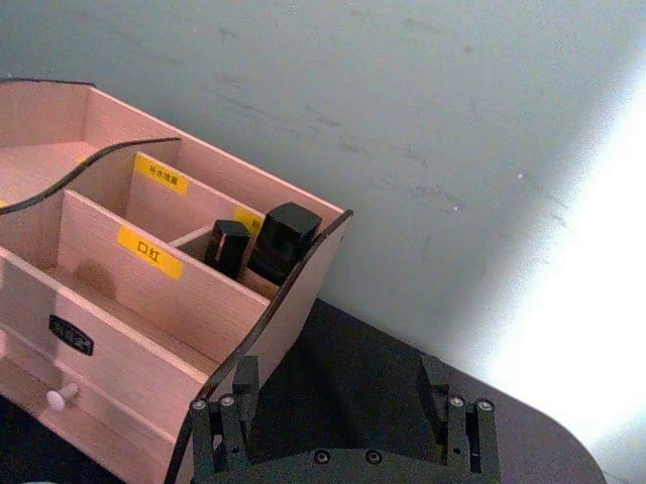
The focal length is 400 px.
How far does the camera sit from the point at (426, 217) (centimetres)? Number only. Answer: 40.1
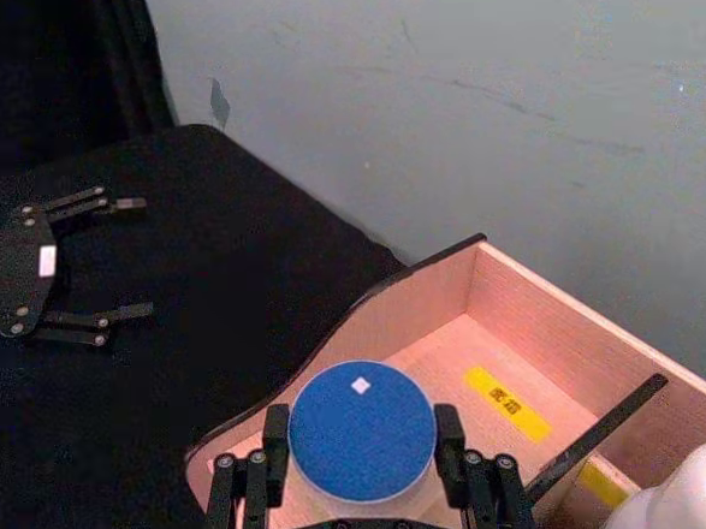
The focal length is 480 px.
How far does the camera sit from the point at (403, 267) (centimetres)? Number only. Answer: 47.1
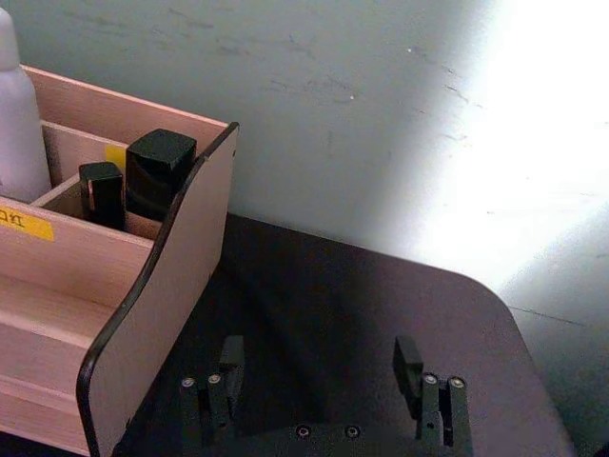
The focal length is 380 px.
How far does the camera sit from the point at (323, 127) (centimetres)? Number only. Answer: 37.3
